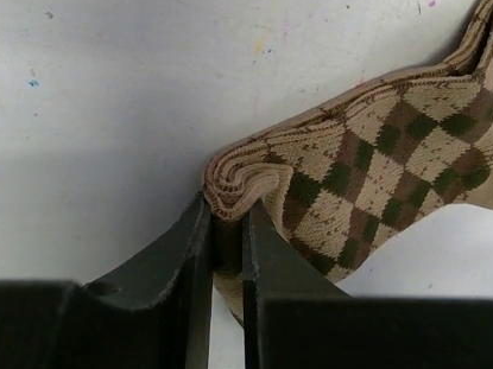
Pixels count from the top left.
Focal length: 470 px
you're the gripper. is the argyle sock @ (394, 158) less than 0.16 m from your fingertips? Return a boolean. True
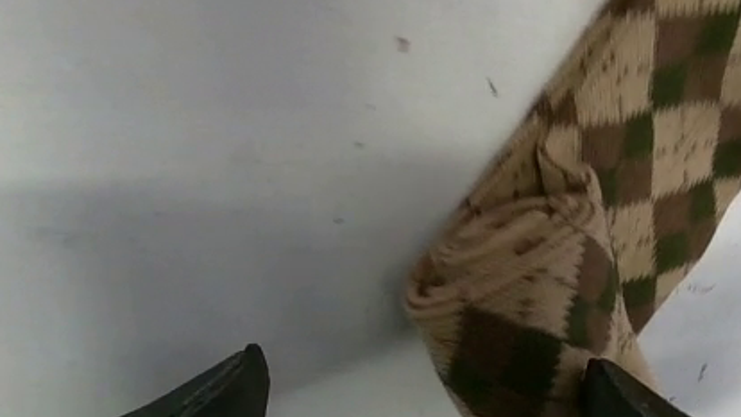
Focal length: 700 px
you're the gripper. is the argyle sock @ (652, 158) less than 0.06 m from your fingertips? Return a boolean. False
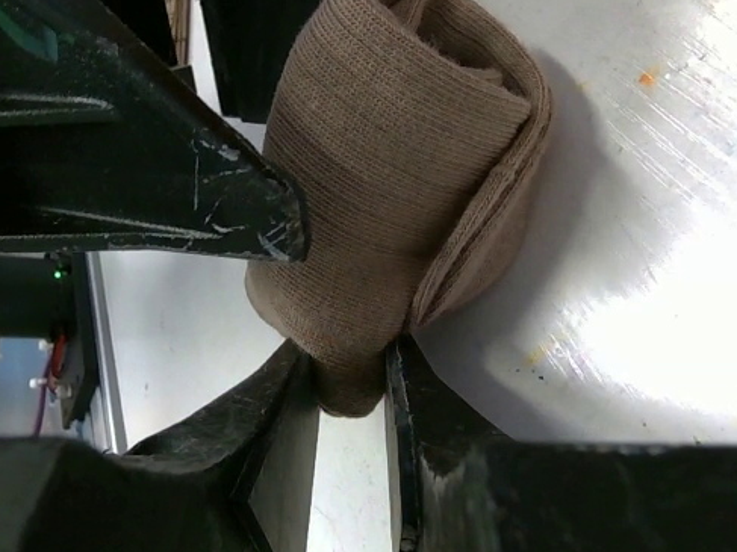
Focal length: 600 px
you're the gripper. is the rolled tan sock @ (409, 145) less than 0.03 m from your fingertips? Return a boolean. False
